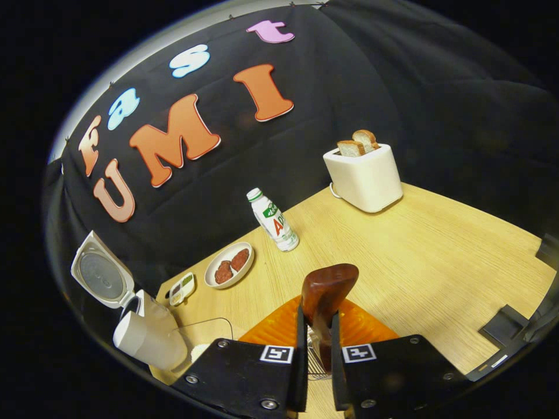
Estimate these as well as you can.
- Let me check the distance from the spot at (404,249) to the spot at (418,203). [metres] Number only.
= 0.149
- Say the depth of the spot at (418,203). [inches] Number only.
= 12.8
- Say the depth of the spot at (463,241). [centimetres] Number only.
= 18.3
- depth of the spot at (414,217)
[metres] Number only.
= 0.304
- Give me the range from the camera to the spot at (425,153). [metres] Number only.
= 0.579
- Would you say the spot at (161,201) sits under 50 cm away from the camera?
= No.
